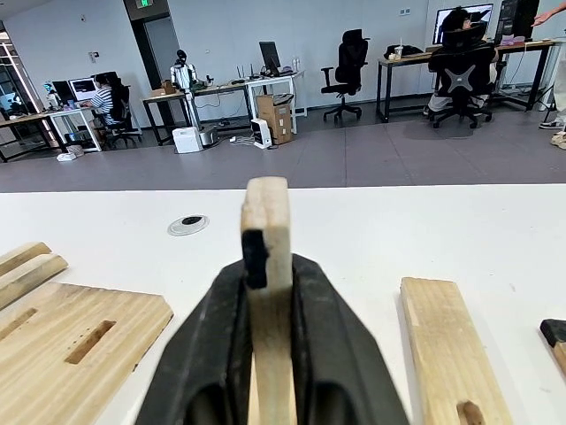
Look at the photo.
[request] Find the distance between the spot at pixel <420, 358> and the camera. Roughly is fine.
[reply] The spot at pixel <420, 358> has a depth from the camera of 17 cm.
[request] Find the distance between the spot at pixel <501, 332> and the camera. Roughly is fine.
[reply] The spot at pixel <501, 332> has a depth from the camera of 20 cm.
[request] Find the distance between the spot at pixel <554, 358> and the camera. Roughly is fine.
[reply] The spot at pixel <554, 358> has a depth from the camera of 18 cm.
